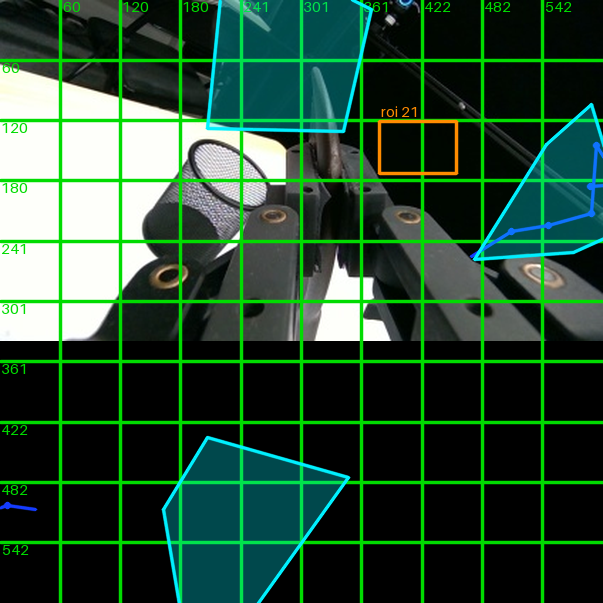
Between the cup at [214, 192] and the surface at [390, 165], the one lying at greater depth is the surface at [390, 165].
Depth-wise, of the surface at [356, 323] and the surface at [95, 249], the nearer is the surface at [95, 249].
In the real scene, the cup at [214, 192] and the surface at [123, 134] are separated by 21cm, point to point.
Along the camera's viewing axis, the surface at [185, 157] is 43cm out.
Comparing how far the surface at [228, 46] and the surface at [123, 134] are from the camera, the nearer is the surface at [123, 134].
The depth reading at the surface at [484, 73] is 111cm.
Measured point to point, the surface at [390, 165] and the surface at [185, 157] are 102cm apart.
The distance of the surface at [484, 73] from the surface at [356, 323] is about 107cm.
